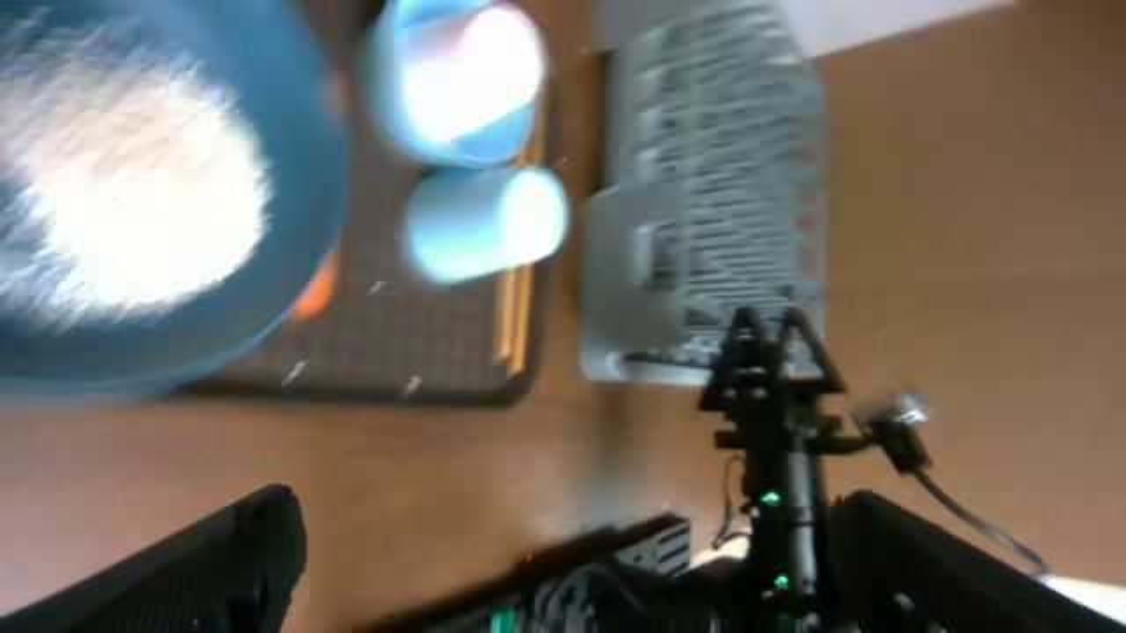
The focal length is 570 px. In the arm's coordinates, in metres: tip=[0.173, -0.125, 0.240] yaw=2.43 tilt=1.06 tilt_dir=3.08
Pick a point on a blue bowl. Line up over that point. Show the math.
Blue bowl: at (248, 37)
Going straight down, the gripper lands at: (81, 427)
Gap right in the picture ~ 0.037 m
Gap up in the picture ~ 0.179 m
Picture right, in the arm's axes = (cos(yaw), sin(yaw)) = (cos(2.43), sin(2.43)) = (-0.757, 0.653)
Picture up, in the arm's axes = (-sin(yaw), cos(yaw)) = (-0.653, -0.757)
Move = gap right * picture right + gap up * picture up = 0.037 * (-0.757, 0.653) + 0.179 * (-0.653, -0.757) = (-0.145, -0.111) m
Target = tip + move = (0.173, -0.125) + (-0.145, -0.111) = (0.028, -0.236) m
Distance to move = sqrt((-0.145)**2 + (-0.111)**2) = 0.183 m
Already lined up (within 0.02 m)? 0.183 >= 0.02, so no
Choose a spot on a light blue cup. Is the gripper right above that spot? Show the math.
Light blue cup: at (489, 146)
Going straight down, the gripper lands at: (81, 427)
Gap right in the picture ~ 0.190 m
Gap up in the picture ~ 0.175 m
Picture right, in the arm's axes = (cos(yaw), sin(yaw)) = (cos(2.43), sin(2.43)) = (-0.757, 0.653)
Picture up, in the arm's axes = (-sin(yaw), cos(yaw)) = (-0.653, -0.757)
Move = gap right * picture right + gap up * picture up = 0.190 * (-0.757, 0.653) + 0.175 * (-0.653, -0.757) = (-0.258, -0.008) m
Target = tip + move = (0.173, -0.125) + (-0.258, -0.008) = (-0.085, -0.133) m
Distance to move = sqrt((-0.258)**2 + (-0.008)**2) = 0.258 m
Lined up (within 0.02 m)? 0.258 >= 0.02, so no
